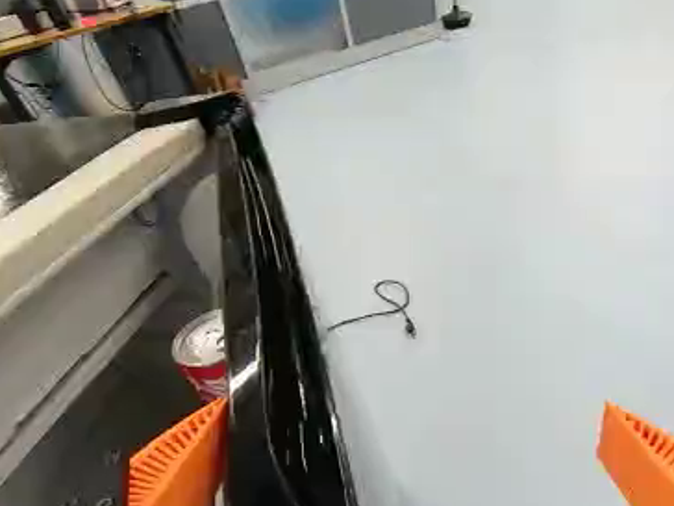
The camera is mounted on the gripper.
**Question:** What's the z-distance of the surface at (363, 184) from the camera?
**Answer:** The surface at (363, 184) appears at a camera distance of 215 centimeters.

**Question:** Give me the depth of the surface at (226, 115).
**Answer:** From the lens, the surface at (226, 115) is about 47 centimeters away.

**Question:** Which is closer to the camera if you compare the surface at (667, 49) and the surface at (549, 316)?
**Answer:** Comparing the surface at (667, 49) and the surface at (549, 316), the smaller distance from the camera belongs to the surface at (549, 316).

